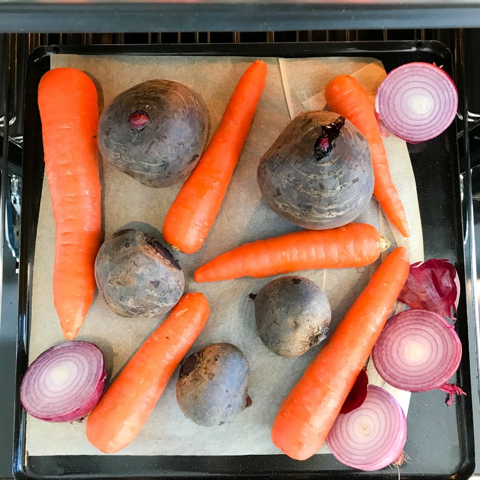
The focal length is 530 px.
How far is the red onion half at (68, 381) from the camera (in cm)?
48.7
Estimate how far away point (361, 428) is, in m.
0.48
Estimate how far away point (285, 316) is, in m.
0.47
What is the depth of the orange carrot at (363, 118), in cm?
50.8
